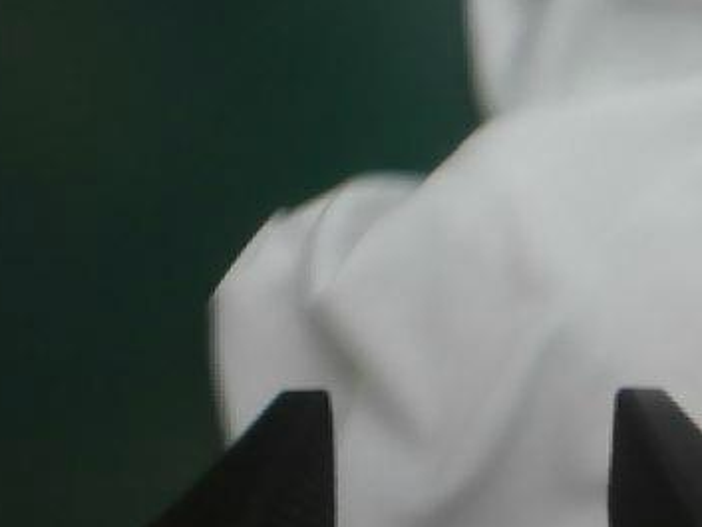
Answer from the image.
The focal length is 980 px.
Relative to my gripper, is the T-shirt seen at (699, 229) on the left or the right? right
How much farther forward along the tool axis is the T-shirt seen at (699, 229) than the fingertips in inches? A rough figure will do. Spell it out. six inches
